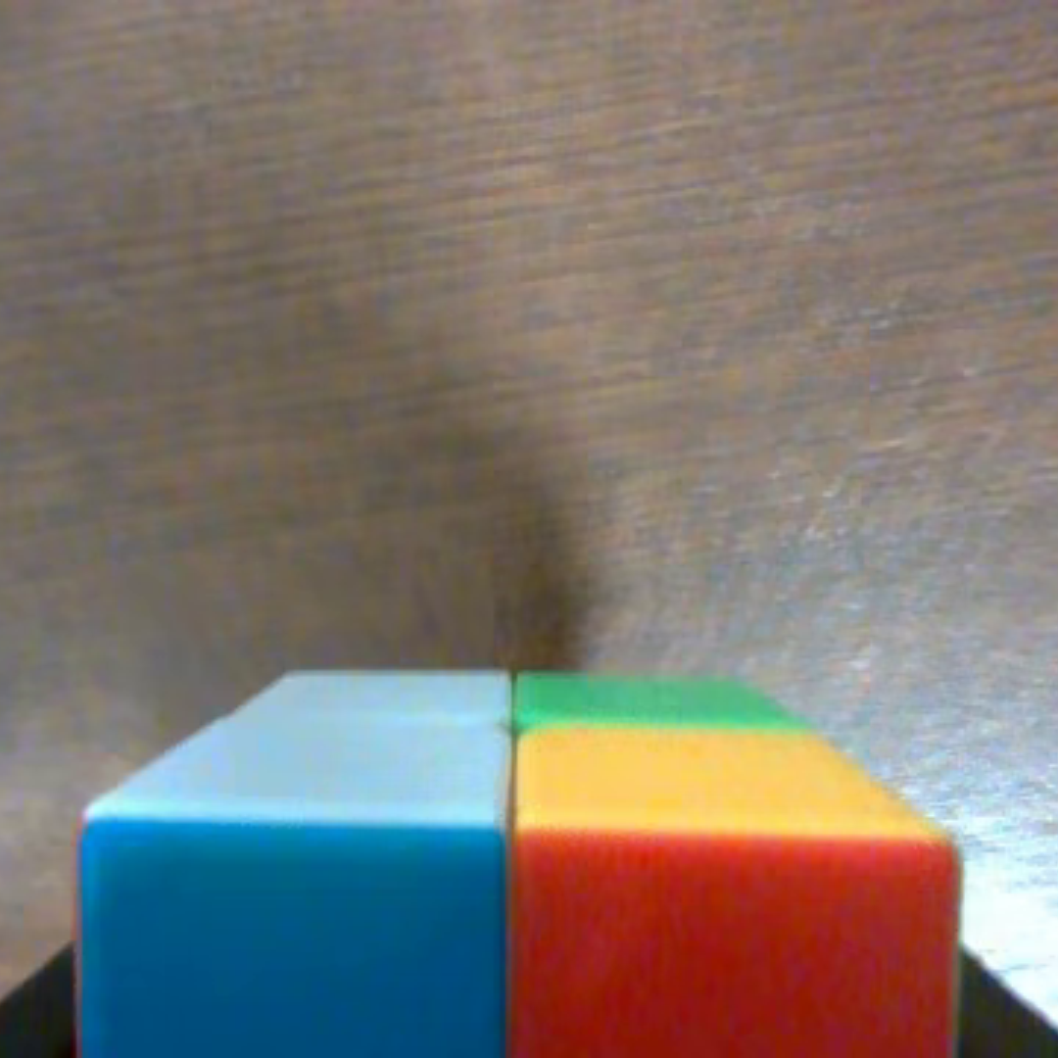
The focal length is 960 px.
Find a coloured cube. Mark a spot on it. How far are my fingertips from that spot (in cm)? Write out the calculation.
Where the fingertips would meet: at (483, 875), depth ≈ 9.5 cm
Coloured cube: at (509, 865), depth ≈ 5.9 cm
Forward = object depth - fingertip depth = 5.9 - 9.5 = -3.6 cm
Right of the fingertips ≈ 0.2 cm
Down from the fingertips ≈ -1.4 cm
Straight-line distance = sqrt(forward^2 + right^2 + down^2) = sqrt((-3.6)^2 + 0.2^2 + (-1.4)^2) = 3.9 cm
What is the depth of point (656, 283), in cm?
13.1
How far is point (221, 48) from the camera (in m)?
0.131
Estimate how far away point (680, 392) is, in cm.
13.1
